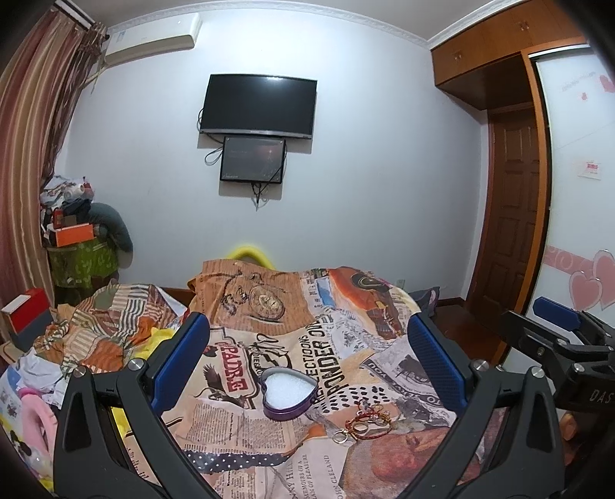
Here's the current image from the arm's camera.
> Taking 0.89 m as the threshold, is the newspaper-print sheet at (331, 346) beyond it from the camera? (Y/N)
N
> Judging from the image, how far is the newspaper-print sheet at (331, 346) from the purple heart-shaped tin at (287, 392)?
0.188 m
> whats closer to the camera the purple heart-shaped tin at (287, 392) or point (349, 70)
the purple heart-shaped tin at (287, 392)
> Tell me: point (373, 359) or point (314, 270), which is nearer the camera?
point (373, 359)
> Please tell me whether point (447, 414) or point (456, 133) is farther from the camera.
point (456, 133)
